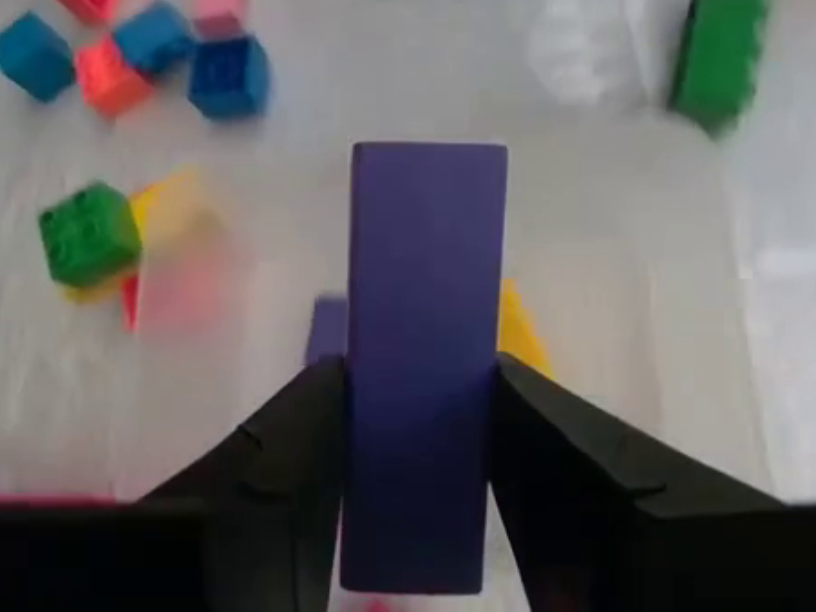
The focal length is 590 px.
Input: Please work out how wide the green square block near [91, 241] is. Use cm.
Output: 3 cm.
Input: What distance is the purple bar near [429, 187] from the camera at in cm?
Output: 9 cm.
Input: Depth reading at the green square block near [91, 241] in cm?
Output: 23 cm.
